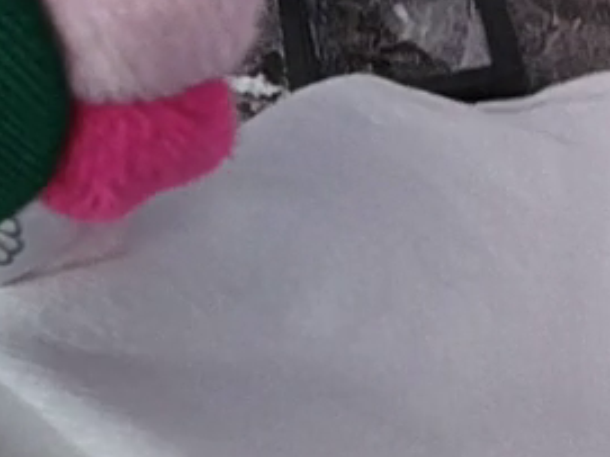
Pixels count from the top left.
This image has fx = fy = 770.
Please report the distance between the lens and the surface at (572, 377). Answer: about 16.2 cm
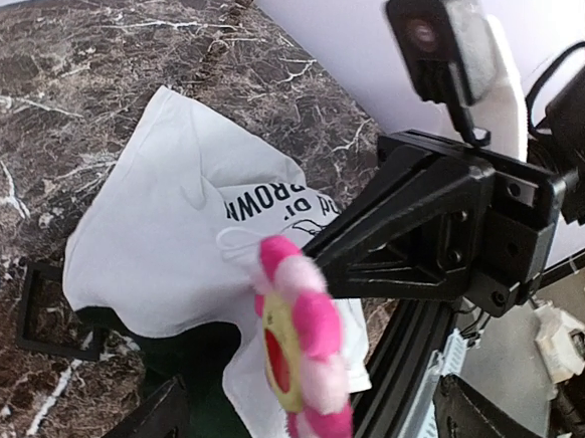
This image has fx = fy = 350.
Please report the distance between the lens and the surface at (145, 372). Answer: about 24.7 cm
